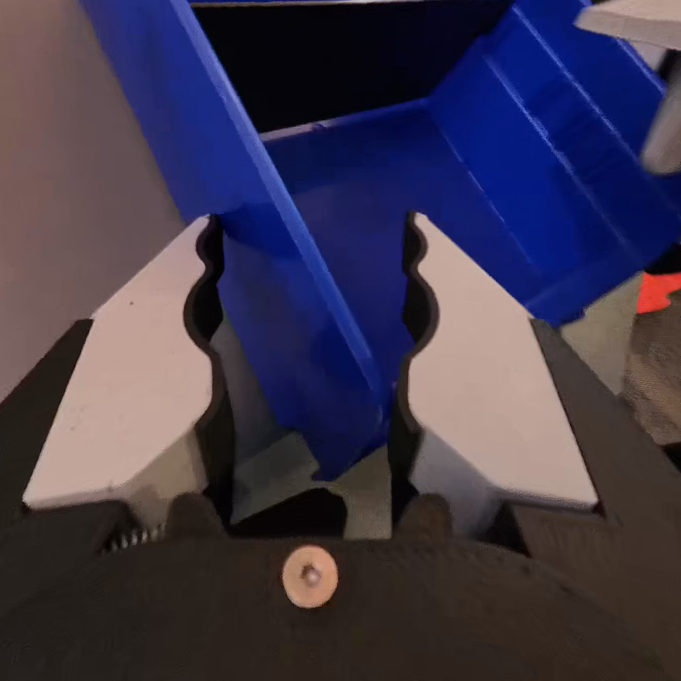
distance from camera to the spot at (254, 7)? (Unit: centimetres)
13.4 centimeters
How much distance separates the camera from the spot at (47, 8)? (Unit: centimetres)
19.1 centimeters
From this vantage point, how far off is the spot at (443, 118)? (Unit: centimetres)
27.3 centimeters
